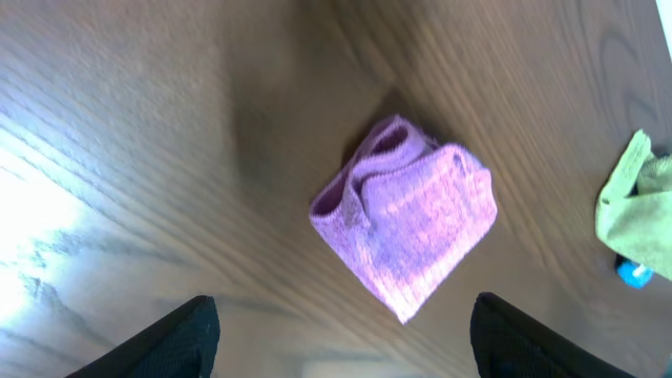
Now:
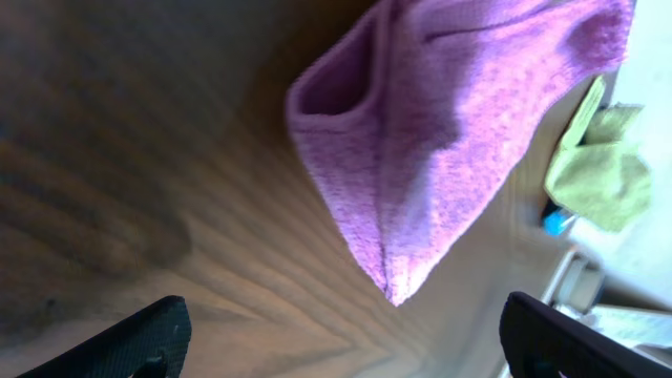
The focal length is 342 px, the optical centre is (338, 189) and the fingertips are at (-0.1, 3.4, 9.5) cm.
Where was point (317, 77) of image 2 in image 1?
[325, 196]
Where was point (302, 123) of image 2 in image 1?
[314, 220]
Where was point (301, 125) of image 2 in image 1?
[314, 221]
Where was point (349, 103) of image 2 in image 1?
[329, 211]
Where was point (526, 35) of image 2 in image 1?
[412, 171]
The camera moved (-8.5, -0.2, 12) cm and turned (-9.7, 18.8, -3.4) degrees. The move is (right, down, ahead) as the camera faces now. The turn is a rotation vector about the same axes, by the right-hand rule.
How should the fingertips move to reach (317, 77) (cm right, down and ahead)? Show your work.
Match in image 1: (325, 196)
Lens distortion: small
Corrected for the turn = (325, 196) rotated by (9.7, -18.8, 3.4) degrees = (207, 131)
Disparity in x = 207 - 317 = -110 px
Pixels from centre = 207 - 338 = -131 px
Depth = (focal length * move right - pixels from centre * move ahead) / disparity = (342 * (-8.5) - (-131) * 12) / (-110) = (-2907 - (-1572)) / (-110) = -1335 / (-110) = 12.1 cm
Right of the camera = (x - centre x) * depth / focal length = (317 - 338) * 12.1 / 342 = -0.7 cm
Down from the camera = (y - centre y) * depth / focal length = (77 - 189) * 12.1 / 342 = -4.0 cm
From the fingertips = (right, down, depth) - fingertips = (-0.7, -4.0, 12.1) - (-0.1, 3.4, 9.5) = (-0.6, -7.4, 2.6) cm
Between the fingers? no
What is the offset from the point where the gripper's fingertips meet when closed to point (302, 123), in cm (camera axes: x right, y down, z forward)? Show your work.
Match in image 1: (314, 220)
Lens distortion: small
Corrected for the turn = (314, 220) rotated by (9.7, -18.8, 3.4) degrees = (194, 156)
Disparity in x = 194 - 302 = -108 px
Pixels from centre = 194 - 338 = -144 px
Depth = (focal length * move right - pixels from centre * move ahead) / disparity = (342 * (-8.5) - (-144) * 12) / (-108) = (-2907 - (-1728)) / (-108) = -1179 / (-108) = 10.9 cm
Right of the camera = (x - centre x) * depth / focal length = (302 - 338) * 10.9 / 342 = -1.1 cm
Down from the camera = (y - centre y) * depth / focal length = (123 - 189) * 10.9 / 342 = -2.1 cm
From the fingertips = (right, down, depth) - fingertips = (-1.1, -2.1, 10.9) - (-0.1, 3.4, 9.5) = (-1.0, -5.5, 1.4) cm
Between the fingers? no
